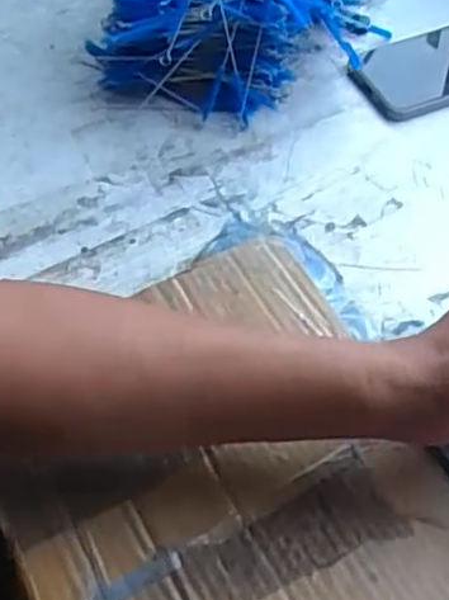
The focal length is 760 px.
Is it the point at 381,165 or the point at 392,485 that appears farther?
the point at 381,165

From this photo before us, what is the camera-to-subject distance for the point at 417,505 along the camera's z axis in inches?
15.92

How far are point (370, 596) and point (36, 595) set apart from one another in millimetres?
160

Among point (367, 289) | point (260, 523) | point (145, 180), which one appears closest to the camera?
point (260, 523)

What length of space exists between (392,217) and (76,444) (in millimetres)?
276

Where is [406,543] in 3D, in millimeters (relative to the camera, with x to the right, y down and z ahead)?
(92, 122, 391)

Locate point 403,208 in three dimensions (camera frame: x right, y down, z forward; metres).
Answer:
(0.129, -0.066, 0.531)

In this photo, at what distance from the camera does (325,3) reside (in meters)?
0.528

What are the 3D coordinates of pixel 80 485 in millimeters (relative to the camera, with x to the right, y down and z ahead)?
(-76, 97, 420)

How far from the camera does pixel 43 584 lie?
0.385 metres

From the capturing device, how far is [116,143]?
0.559 metres

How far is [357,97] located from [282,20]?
0.319ft

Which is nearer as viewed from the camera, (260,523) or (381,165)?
(260,523)

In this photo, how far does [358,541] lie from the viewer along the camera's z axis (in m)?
0.394

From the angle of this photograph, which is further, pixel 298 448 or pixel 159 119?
pixel 159 119

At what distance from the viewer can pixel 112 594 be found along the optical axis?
384mm

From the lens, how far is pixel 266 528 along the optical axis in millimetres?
400

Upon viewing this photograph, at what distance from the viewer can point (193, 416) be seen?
363 millimetres

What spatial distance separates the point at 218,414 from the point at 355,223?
0.211 m

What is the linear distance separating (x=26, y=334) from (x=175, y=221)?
0.624 feet

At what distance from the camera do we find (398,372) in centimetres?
35.0

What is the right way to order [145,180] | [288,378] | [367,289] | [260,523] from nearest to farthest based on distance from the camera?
[288,378] < [260,523] < [367,289] < [145,180]

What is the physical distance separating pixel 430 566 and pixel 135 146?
13.61 inches
